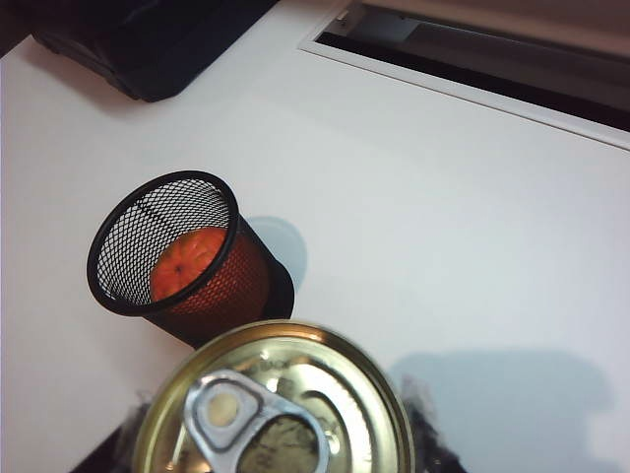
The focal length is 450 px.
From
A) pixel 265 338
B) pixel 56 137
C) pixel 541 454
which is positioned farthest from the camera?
pixel 56 137

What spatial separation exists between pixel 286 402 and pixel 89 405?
0.293m

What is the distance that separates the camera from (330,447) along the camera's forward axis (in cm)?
8.8

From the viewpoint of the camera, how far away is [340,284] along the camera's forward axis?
310 millimetres

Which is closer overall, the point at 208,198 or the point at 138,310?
the point at 138,310

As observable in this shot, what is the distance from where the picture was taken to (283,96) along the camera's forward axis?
1.445 feet

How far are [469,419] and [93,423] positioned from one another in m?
0.250

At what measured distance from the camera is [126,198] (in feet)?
0.875

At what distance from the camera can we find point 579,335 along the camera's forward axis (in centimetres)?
24.7

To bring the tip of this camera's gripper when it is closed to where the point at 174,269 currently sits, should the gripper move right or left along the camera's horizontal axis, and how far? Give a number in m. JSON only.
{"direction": "left", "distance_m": 0.076}

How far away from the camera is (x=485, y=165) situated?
0.324 metres

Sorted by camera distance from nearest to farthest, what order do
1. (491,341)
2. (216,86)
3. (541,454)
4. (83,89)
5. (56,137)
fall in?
(541,454) → (491,341) → (216,86) → (56,137) → (83,89)

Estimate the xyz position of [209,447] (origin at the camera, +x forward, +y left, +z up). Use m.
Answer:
(0.090, 0.022, -0.042)

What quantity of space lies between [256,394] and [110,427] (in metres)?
0.268

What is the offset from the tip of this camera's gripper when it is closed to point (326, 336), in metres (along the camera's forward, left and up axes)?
(0.003, -0.010, 0.015)

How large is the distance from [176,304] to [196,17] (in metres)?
0.357

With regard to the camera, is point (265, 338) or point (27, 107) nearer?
point (265, 338)

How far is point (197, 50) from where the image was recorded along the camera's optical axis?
1.578 feet

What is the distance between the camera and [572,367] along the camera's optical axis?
240 millimetres

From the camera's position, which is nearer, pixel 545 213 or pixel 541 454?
pixel 541 454

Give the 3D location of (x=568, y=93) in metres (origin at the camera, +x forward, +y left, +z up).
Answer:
(0.335, -0.185, 0.106)

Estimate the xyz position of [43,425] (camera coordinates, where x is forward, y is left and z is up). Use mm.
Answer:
(324, 201, -138)

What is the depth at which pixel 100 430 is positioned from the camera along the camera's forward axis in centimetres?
30.8

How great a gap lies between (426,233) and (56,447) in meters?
0.297

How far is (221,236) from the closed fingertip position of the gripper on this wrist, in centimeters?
18.3

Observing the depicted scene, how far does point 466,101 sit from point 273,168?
0.169 meters

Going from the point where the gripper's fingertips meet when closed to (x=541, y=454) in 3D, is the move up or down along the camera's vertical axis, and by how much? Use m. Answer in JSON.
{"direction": "down", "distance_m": 0.072}
